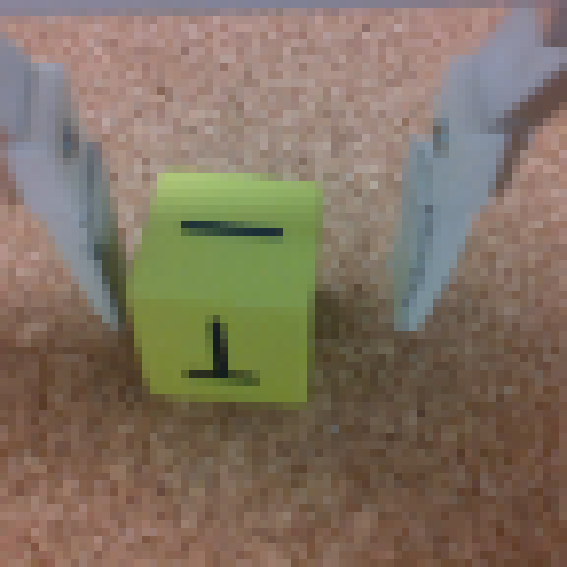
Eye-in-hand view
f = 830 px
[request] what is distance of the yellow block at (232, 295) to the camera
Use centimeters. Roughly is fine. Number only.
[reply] 15
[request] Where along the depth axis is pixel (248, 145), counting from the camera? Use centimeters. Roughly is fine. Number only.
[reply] 24
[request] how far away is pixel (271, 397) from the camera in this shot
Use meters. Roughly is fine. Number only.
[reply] 0.18
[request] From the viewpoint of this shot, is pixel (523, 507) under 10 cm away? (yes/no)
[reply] No.
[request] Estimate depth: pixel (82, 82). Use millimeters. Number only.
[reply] 256
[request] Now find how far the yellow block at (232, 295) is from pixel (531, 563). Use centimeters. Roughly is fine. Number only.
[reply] 8
